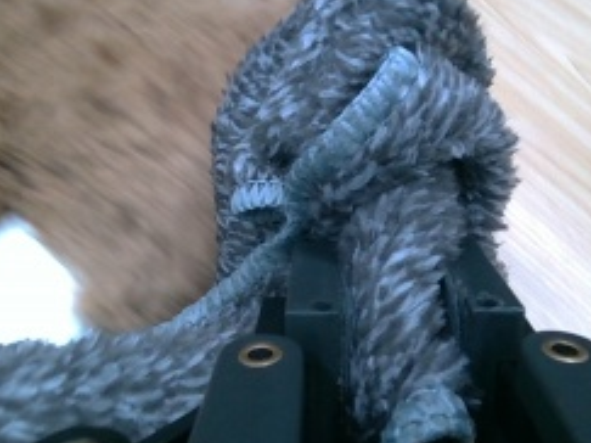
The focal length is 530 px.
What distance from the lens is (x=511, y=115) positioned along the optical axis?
28.2 centimetres

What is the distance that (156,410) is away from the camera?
8.5 centimetres

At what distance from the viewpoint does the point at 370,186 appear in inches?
3.49

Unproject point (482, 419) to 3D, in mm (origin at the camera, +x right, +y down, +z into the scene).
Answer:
(28, 29, 76)

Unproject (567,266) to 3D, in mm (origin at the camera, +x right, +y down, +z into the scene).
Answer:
(127, 21, 236)

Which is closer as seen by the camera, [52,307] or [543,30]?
[52,307]

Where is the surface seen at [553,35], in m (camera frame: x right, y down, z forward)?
(0.158, -0.114, 0.314)

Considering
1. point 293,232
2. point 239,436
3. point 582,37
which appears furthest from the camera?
point 582,37

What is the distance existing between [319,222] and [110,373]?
0.141ft

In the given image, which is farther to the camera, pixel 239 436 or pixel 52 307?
pixel 52 307

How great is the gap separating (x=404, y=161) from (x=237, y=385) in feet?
0.15

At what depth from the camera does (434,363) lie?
76 millimetres

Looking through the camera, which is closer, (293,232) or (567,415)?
(567,415)

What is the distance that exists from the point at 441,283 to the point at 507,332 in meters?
0.01

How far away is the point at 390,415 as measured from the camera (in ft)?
0.24

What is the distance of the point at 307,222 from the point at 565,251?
194mm

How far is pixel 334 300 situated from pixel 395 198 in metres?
0.02

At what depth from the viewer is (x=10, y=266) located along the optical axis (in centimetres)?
23.7

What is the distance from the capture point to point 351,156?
0.09 metres

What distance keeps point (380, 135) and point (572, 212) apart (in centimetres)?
20.7

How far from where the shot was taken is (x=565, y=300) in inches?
8.97

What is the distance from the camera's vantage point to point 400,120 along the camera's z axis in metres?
0.09

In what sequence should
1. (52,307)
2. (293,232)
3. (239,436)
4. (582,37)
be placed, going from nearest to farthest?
1. (239,436)
2. (293,232)
3. (52,307)
4. (582,37)
